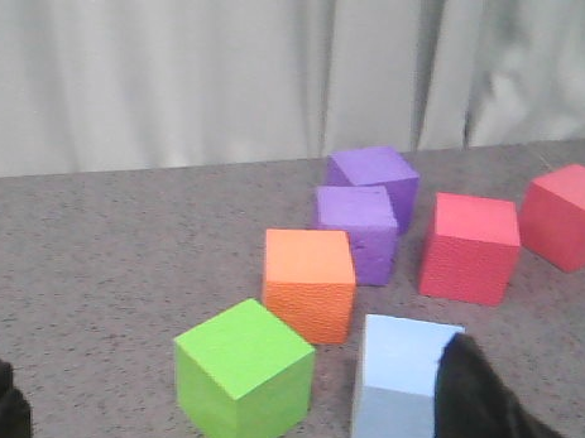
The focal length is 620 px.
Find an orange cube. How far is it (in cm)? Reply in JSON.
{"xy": [310, 277], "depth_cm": 41.7}
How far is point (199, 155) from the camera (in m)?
0.66
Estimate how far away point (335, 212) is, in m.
0.48
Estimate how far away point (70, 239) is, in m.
0.55
